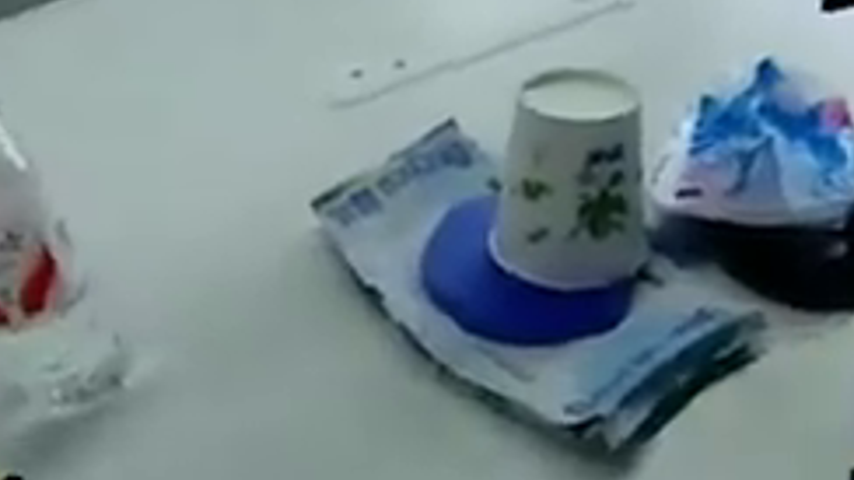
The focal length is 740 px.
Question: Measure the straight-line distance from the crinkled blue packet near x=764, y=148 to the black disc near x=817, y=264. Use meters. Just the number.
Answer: 0.065

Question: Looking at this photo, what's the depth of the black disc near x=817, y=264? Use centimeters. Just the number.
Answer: 31.5

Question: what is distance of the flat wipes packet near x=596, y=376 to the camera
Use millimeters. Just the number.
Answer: 278

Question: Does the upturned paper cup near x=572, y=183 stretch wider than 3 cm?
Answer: Yep.

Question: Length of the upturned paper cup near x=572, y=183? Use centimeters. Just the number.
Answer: 9.6

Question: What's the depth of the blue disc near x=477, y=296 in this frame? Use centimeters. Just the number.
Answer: 33.1

